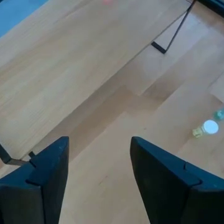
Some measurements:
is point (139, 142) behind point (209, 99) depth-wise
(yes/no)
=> no
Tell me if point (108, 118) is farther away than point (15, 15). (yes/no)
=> no
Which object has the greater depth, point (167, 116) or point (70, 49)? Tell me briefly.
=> Point (167, 116) is the more distant one.
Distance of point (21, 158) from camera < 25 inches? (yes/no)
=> yes
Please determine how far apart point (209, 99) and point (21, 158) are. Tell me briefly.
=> My estimate is 16.7 inches.
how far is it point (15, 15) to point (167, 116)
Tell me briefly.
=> I'd say 60.1 inches.
